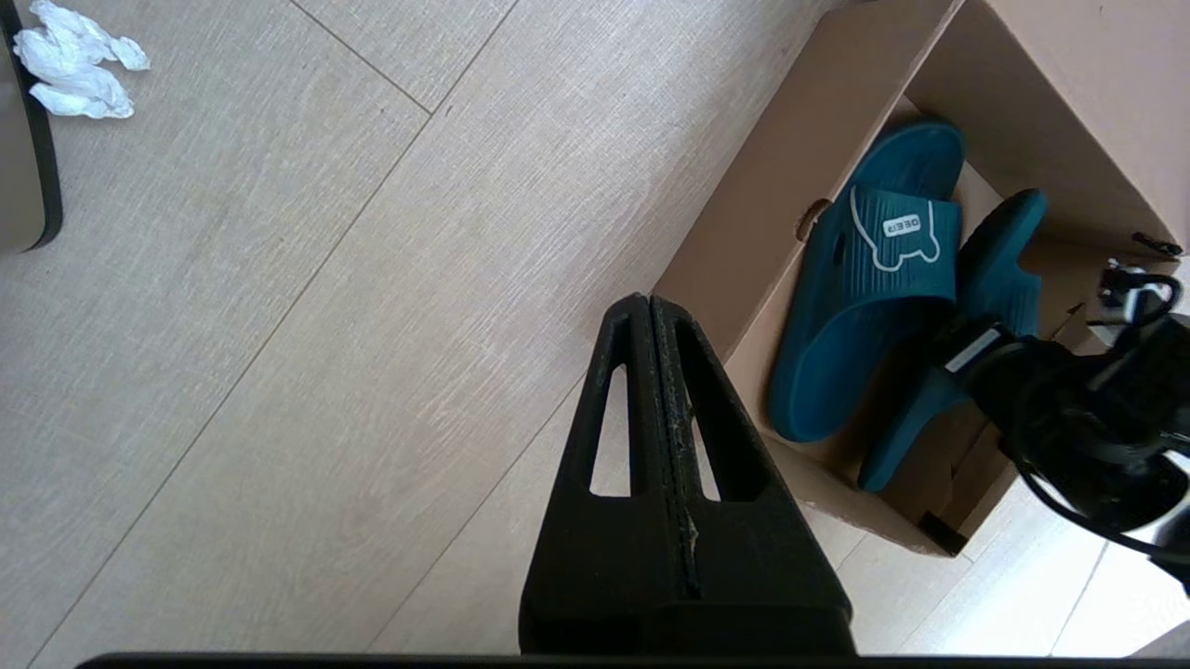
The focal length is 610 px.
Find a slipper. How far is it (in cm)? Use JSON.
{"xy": [874, 291], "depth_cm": 43.6}
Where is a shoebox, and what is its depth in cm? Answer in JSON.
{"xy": [903, 59], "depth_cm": 35.1}
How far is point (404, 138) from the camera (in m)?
0.358
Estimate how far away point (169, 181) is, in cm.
32.4
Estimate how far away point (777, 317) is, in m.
0.476
